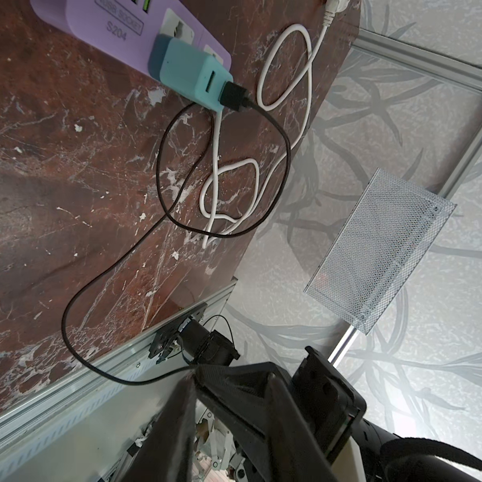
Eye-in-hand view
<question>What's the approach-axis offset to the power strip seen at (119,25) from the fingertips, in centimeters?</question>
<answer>13.1 cm</answer>
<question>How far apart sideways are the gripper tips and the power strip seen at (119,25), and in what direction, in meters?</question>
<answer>Left: 0.064 m</answer>
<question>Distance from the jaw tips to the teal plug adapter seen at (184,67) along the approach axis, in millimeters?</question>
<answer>138 mm</answer>
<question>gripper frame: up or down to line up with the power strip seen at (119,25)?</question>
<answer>Up</answer>
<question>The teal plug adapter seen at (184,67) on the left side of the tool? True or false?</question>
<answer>True</answer>
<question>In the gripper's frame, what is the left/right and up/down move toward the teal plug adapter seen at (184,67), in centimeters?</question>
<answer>Left: 2.9 cm, up: 10.2 cm</answer>
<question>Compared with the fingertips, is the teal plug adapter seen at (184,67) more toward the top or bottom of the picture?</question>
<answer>Top</answer>
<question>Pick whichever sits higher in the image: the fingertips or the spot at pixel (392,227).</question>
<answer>The spot at pixel (392,227)</answer>
